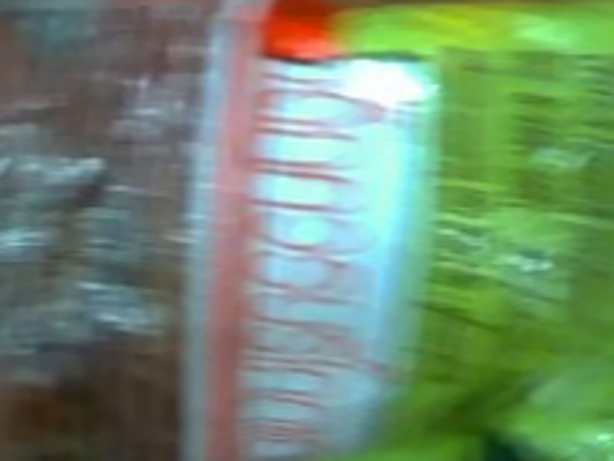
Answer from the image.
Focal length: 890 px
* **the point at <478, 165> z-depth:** 7.9 cm.
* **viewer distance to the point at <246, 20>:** 7.6 cm.
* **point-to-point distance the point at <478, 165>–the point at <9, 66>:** 4.3 cm.
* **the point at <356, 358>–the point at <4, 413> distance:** 3.4 cm.
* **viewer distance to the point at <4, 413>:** 8.5 cm.
